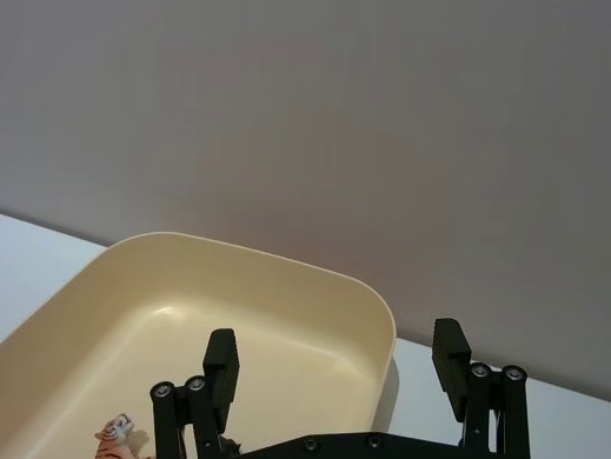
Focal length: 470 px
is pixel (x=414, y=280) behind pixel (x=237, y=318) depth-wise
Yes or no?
no
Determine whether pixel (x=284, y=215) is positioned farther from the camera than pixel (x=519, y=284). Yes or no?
yes
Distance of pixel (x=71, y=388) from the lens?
36.5 cm
